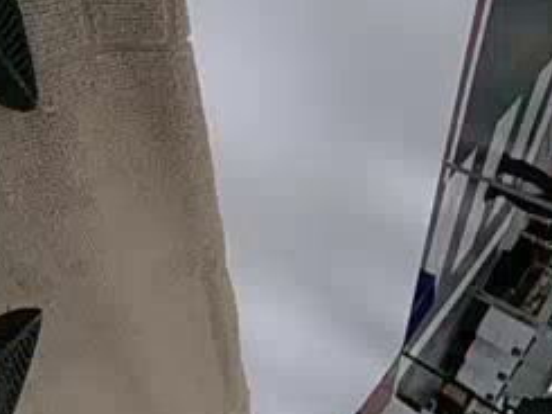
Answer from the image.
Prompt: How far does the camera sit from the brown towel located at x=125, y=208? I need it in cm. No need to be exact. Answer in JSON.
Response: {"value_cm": 23}

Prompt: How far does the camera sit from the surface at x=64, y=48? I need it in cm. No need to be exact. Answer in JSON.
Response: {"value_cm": 17}

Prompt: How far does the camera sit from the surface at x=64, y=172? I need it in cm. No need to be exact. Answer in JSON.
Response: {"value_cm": 20}

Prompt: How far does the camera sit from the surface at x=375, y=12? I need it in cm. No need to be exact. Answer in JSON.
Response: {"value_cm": 34}

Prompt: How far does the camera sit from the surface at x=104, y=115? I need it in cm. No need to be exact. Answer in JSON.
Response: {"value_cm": 20}

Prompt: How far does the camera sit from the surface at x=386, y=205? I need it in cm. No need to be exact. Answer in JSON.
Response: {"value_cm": 54}

